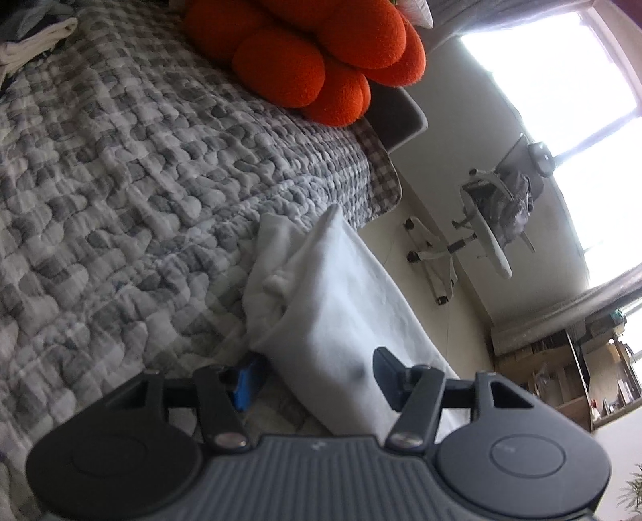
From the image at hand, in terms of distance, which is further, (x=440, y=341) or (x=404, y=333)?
(x=440, y=341)

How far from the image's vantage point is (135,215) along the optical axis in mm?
160

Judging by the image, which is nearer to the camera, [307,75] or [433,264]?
[307,75]

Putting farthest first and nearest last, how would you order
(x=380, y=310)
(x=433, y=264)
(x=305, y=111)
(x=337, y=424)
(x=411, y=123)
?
(x=433, y=264), (x=411, y=123), (x=305, y=111), (x=380, y=310), (x=337, y=424)

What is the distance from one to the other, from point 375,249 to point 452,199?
3.484ft

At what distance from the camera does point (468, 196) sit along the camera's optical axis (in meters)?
1.46

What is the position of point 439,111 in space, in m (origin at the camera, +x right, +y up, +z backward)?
(0.837, 1.188, -1.705)

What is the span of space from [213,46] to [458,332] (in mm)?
1896

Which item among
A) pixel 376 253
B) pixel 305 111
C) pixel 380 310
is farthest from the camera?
pixel 376 253

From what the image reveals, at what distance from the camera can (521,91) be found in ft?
4.62

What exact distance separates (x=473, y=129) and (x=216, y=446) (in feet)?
7.37

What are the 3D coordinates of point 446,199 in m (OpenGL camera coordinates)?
(0.942, 0.617, -2.004)

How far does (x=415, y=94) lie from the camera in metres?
1.70

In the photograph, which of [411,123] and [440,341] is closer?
[411,123]

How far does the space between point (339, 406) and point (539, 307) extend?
2.68 meters

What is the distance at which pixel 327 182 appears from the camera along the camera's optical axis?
38.9 cm

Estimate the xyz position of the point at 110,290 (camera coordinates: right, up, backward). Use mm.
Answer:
(-103, -3, -124)

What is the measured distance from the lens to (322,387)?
0.14 metres

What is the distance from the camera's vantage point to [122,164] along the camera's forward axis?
0.16 meters

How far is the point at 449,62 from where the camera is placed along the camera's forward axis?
4.868ft

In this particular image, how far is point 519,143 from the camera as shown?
4.268ft

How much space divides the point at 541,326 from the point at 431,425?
2.54 meters

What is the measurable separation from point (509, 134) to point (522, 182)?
20.95 inches
